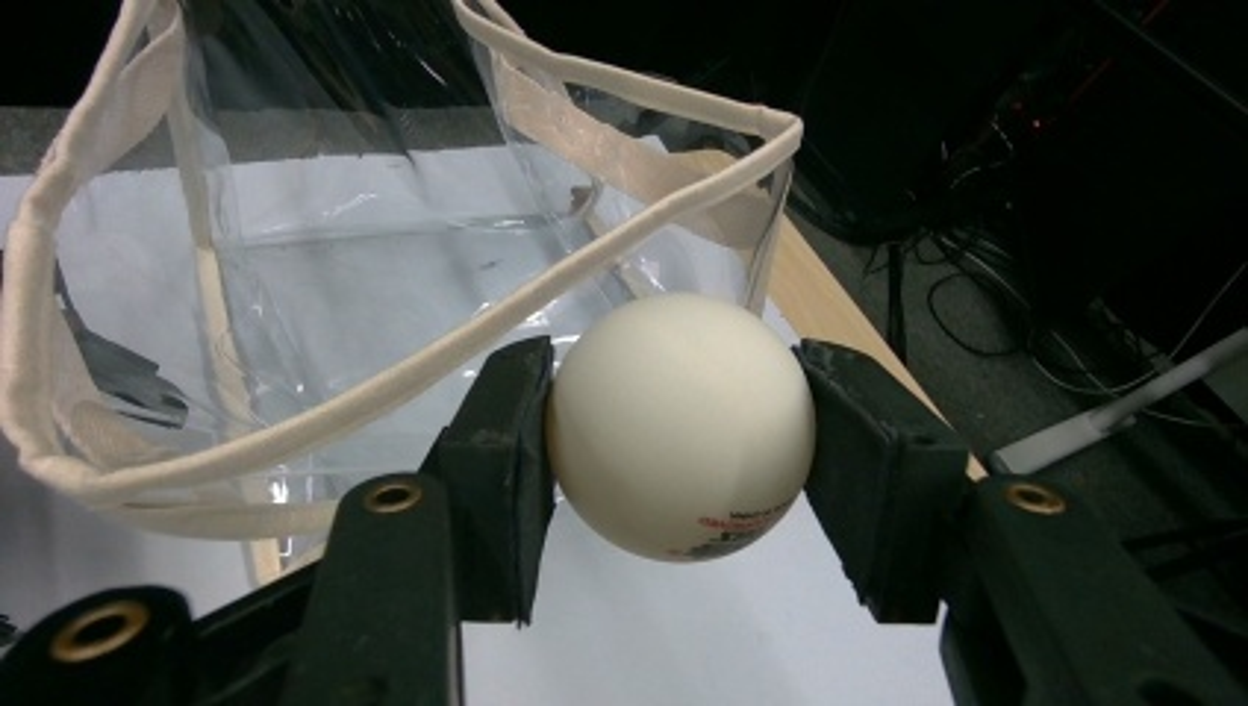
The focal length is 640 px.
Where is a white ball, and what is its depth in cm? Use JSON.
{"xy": [678, 425], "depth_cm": 8.2}
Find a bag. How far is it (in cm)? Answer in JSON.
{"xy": [354, 277], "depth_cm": 37.7}
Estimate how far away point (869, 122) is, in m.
1.448
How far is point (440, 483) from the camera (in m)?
0.071
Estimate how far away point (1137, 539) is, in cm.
122.6
